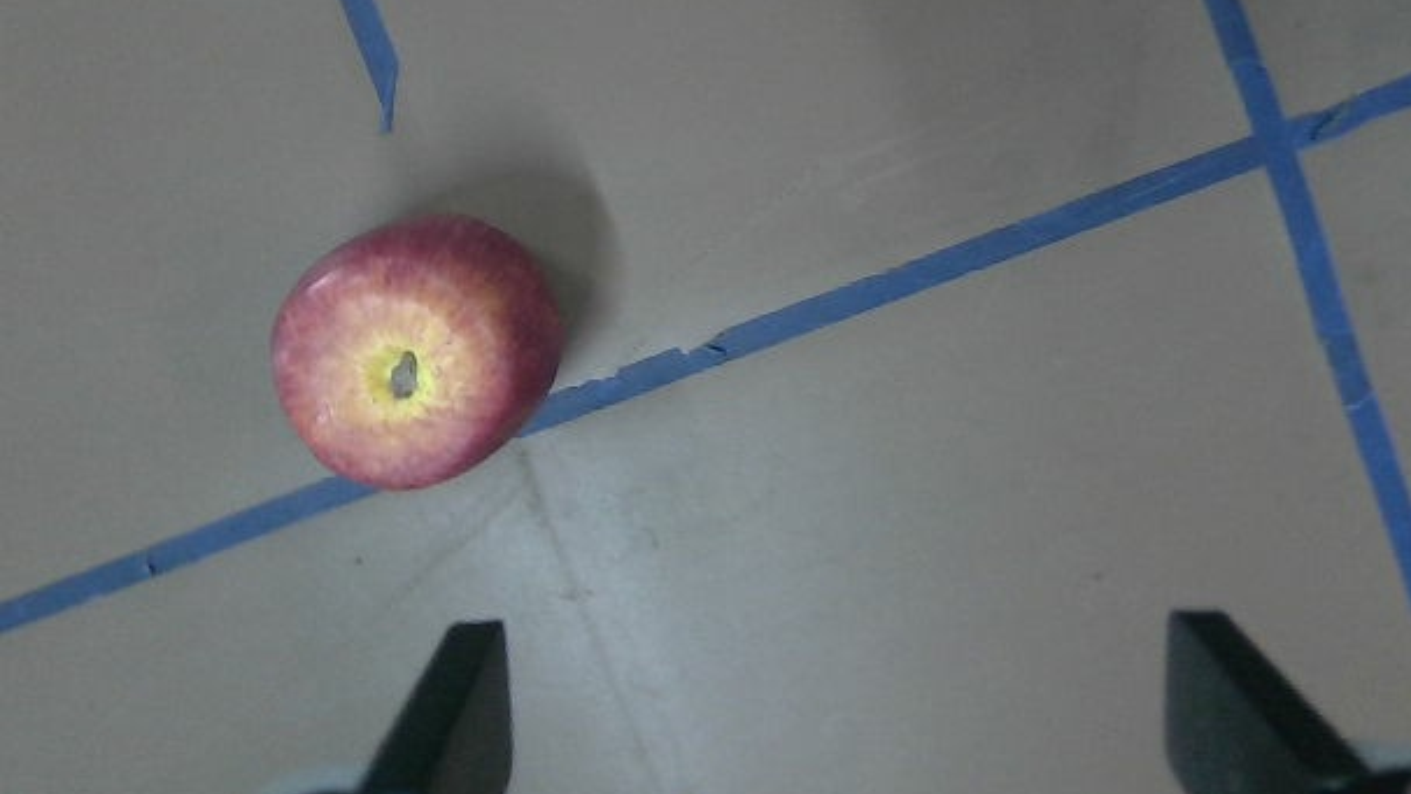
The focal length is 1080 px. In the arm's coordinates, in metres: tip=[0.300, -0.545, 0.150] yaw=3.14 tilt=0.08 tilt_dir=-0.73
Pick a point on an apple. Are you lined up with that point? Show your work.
Apple: pixel (415, 343)
Going straight down, the gripper lands at: (826, 405)
Offset right in the picture ≈ -0.104 m
Offset up in the picture ≈ 0.031 m
Picture right, in the arm's axes = (cos(yaw), sin(yaw)) = (cos(3.14), sin(3.14)) = (-1.000, 0.002)
Picture up, in the arm's axes = (-sin(yaw), cos(yaw)) = (-0.002, -1.000)
Move = offset right · picture right + offset up · picture up = -0.104 · (-1.000, 0.002) + 0.031 · (-0.002, -1.000) = (0.104, -0.031) m
Target = tip + move = (0.300, -0.545) + (0.104, -0.031) = (0.404, -0.576) m
Distance to move = √(0.104² + (-0.031)²) = 0.109 m
Lined up (within 0.02 m)? 0.109 ≥ 0.02, so no
